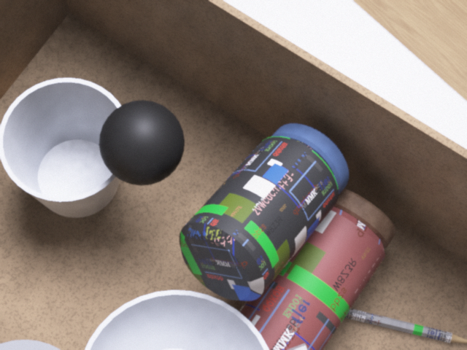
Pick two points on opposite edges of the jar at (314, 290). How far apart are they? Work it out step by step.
True size ≈ 12.3 cm
Edge pixels: (267, 345), (382, 212)
Size in pixels = √((382 − 267)² + (345 − 212)²) = 176 px
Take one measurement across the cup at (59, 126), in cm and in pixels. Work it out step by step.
True size ≈ 10.1 cm
Edge pixels: (59, 214), (60, 78)
Size in pixels = √((60 − 59)² + (214 − 78)²) = 136 px
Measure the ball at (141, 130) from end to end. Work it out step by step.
True size ≈ 5.6 cm
Edge pixels: (141, 100), (141, 185)
Size in pixels = 185 − 100 = 85 px
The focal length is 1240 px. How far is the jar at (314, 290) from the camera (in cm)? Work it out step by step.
Distance from the camera = focal length × true size ÷ size in pixels = 1240 × 12.3 ÷ 176 = 86.7 cm
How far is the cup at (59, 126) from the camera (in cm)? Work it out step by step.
Distance from the camera = focal length × true size ÷ size in pixels = 1240 × 10.1 ÷ 136 = 92.1 cm
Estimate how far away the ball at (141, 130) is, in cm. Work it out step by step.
Distance from the camera = focal length × true size ÷ size in pixels = 1240 × 5.6 ÷ 85 = 81.7 cm
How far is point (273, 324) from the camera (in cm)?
82.6
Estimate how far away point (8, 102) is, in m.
0.95
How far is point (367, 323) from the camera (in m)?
0.90
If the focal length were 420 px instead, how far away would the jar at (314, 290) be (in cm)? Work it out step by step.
Distance from the camera = focal length × true size ÷ size in pixels = 420 × 12.3 ÷ 176 = 29.4 cm
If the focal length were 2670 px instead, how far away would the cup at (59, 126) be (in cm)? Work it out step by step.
Distance from the camera = focal length × true size ÷ size in pixels = 2670 × 10.1 ÷ 136 = 198.3 cm
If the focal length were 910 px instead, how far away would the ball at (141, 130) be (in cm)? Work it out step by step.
Distance from the camera = focal length × true size ÷ size in pixels = 910 × 5.6 ÷ 85 = 60.0 cm
